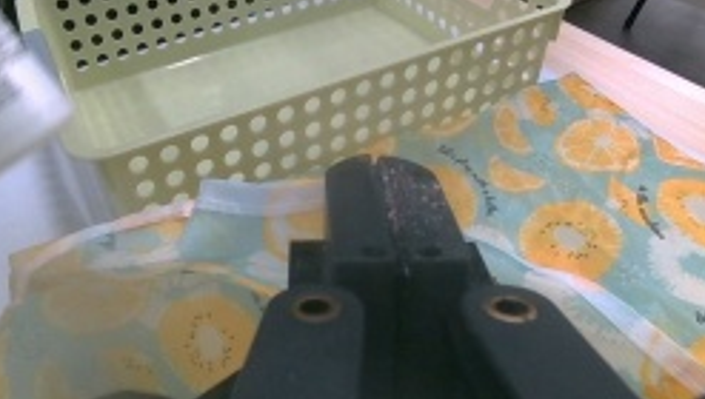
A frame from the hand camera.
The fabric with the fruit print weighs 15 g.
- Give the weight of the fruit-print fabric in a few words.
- 15 g
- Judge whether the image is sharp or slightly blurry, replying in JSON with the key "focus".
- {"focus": "slightly blurry"}
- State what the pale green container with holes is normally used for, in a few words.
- Holding and storing items
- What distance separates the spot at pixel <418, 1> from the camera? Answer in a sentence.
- It's roughly 19.1 inches from the lens.
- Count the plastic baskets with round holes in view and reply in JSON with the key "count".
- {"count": 1}
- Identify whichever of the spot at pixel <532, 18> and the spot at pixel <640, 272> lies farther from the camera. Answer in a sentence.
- My answer is the spot at pixel <532, 18>.
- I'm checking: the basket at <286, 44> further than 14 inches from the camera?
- Yes.
